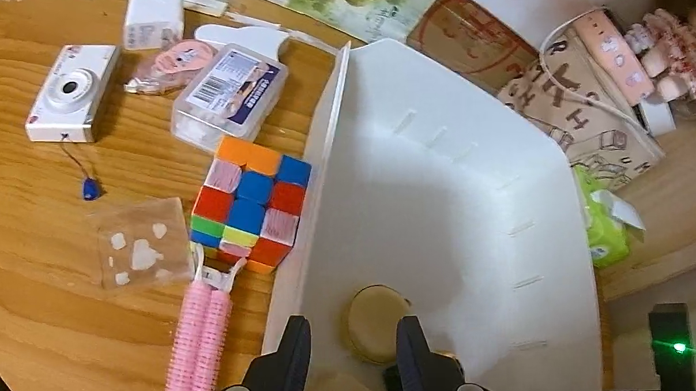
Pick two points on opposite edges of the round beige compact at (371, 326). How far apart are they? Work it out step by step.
Real size ≈ 5.2 cm
Endpoints: (361, 359), (385, 286)
Apparent size = sqrt((385 - 361)^2 + (359 - 286)^2) = 77 px
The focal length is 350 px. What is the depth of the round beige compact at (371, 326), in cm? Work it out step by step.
Depth = focal length * real size / apparent size = 350 * 5.2 / 77 = 23.6 cm
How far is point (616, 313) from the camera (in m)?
0.395
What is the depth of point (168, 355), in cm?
17.8
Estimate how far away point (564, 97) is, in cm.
33.3
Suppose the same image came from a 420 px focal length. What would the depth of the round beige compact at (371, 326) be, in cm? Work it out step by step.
Depth = focal length * real size / apparent size = 420 * 5.2 / 77 = 28.4 cm
